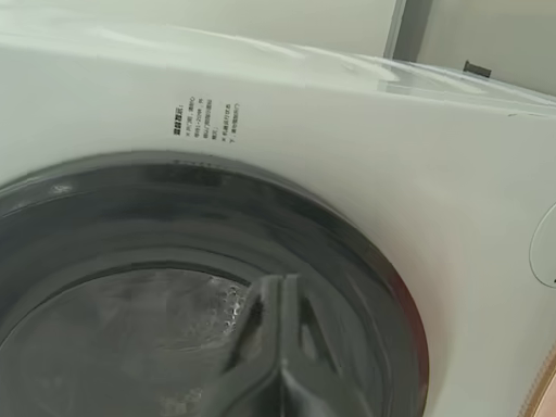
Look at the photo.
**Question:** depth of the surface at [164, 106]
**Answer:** about 41.8 cm

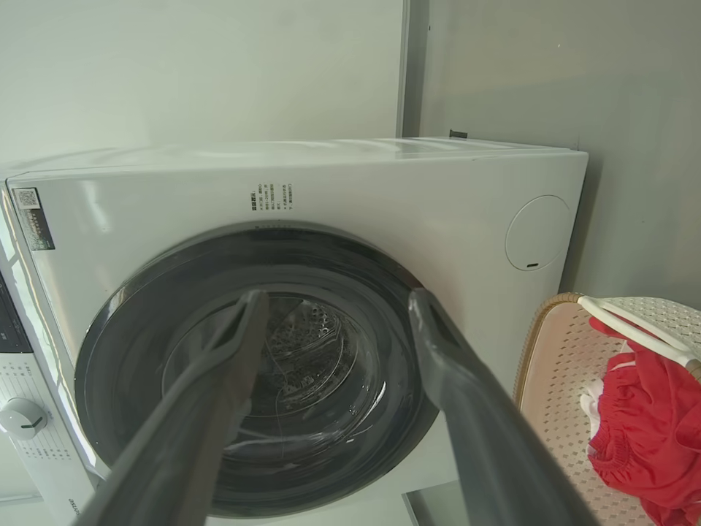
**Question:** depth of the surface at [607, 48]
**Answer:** about 50.2 cm

